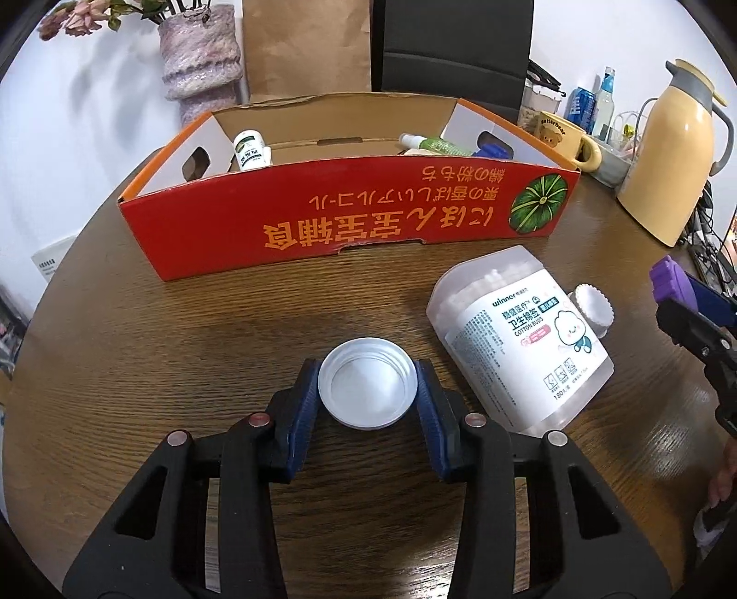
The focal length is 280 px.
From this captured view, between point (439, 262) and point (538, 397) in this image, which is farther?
point (439, 262)

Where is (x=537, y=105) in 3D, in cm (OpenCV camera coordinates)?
(31.6, -34.6, 36.8)

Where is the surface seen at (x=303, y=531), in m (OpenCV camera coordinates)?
(-0.025, 0.096, 0.082)

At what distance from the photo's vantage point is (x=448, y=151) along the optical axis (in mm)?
249

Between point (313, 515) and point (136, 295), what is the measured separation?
0.185 metres

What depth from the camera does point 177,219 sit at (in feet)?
0.431

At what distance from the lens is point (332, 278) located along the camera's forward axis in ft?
0.563

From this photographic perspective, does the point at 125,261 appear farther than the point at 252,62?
No

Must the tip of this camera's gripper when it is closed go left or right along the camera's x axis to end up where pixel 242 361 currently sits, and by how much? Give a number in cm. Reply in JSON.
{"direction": "left", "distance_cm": 6.3}

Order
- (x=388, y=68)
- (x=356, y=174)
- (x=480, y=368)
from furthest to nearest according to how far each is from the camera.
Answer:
(x=388, y=68) > (x=356, y=174) > (x=480, y=368)

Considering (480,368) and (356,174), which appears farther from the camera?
(356,174)

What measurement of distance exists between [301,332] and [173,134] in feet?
1.777

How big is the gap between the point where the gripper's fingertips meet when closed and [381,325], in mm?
28

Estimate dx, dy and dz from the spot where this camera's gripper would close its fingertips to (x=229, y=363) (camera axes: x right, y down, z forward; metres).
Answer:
(-0.070, 0.002, 0.001)

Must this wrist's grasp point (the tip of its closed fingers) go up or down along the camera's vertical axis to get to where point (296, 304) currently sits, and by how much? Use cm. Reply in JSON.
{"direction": "up", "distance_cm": 2.8}

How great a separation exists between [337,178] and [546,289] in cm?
11.7

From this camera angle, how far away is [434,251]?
7.53 inches

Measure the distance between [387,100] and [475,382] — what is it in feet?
1.089

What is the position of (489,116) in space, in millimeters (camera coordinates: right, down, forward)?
(140, -200, 256)

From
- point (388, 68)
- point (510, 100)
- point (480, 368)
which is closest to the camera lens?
point (480, 368)

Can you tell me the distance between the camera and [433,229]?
18.4 centimetres

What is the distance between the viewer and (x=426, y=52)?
0.980ft

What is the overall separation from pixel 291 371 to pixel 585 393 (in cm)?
13.2

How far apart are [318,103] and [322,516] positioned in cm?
37.3

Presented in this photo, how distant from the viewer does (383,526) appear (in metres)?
0.085

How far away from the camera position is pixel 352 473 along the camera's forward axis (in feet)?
0.329

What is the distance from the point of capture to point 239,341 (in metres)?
0.140
